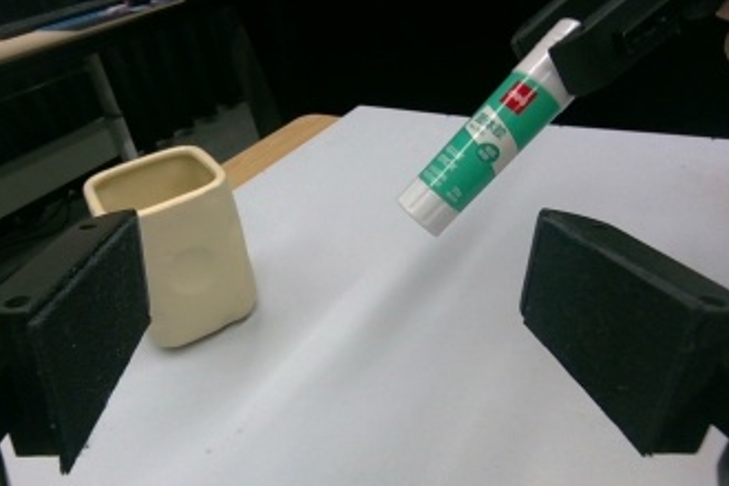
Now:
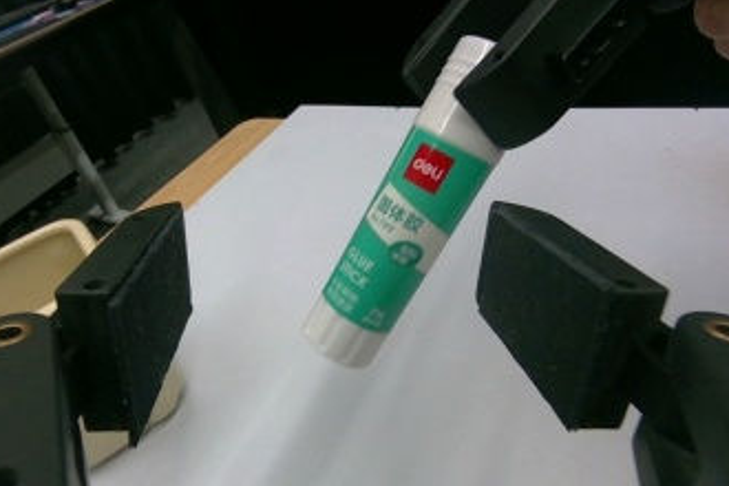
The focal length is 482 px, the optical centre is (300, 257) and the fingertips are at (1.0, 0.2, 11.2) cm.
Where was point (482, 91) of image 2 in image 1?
[567, 50]
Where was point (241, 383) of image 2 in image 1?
[305, 301]
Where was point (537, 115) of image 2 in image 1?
[600, 72]
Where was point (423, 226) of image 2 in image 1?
[504, 135]
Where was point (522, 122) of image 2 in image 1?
[588, 76]
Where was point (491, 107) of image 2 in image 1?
[570, 61]
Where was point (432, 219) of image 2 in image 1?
[512, 132]
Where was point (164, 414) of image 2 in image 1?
[241, 315]
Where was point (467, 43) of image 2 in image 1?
[562, 22]
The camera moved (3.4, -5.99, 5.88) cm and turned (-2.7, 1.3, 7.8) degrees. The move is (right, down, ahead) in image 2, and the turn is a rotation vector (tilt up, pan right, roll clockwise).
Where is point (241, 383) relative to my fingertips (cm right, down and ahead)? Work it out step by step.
In image 1: (305, 301)
Lens distortion: small
With the camera's turn undone = (305, 301) rotated by (2.7, -1.3, -7.8) degrees = (298, 278)
Parallax in y = 278 - 383 = -105 px
Pixels from centre = 278 - 257 = 21 px
Depth = (focal length × move down - pixels from centre × move ahead) / parallax = (482 × (-5.99) - 21 × 5.88) / (-105) = (-2887.18 - 123.48) / (-105) = -3010.66 / (-105) = 28.7 cm
Right of the camera = (x - centre x) × depth / focal length = (241 - 300) × 28.7 / 482 = -3.5 cm
Down from the camera = (y - centre y) × depth / focal length = (383 - 257) × 28.7 / 482 = 7.5 cm
From the fingertips = (right, down, depth) - fingertips = (-3.5, 7.5, 28.7) - (1.0, 0.2, 11.2) = (-4.5, 7.3, 17.5) cm
Would the fingertips close on that exact spot? no
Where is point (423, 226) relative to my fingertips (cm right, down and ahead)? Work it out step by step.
In image 1: (504, 135)
Lens distortion: small
With the camera's turn undone = (504, 135) rotated by (2.7, -1.3, -7.8) degrees = (474, 86)
Parallax in y = 86 - 226 = -140 px
Pixels from centre = 86 - 257 = -171 px
Depth = (focal length × move down - pixels from centre × move ahead) / parallax = (482 × (-5.99) - (-171) × 5.88) / (-140) = (-2887.18 - (-1005.48)) / (-140) = -1881.7 / (-140) = 13.4 cm
Right of the camera = (x - centre x) × depth / focal length = (423 - 300) × 13.4 / 482 = 3.4 cm
Down from the camera = (y - centre y) × depth / focal length = (226 - 257) × 13.4 / 482 = -0.9 cm
From the fingertips = (right, down, depth) - fingertips = (3.4, -0.9, 13.4) - (1.0, 0.2, 11.2) = (2.4, -1.1, 2.2) cm
Would the fingertips close on that exact spot? no
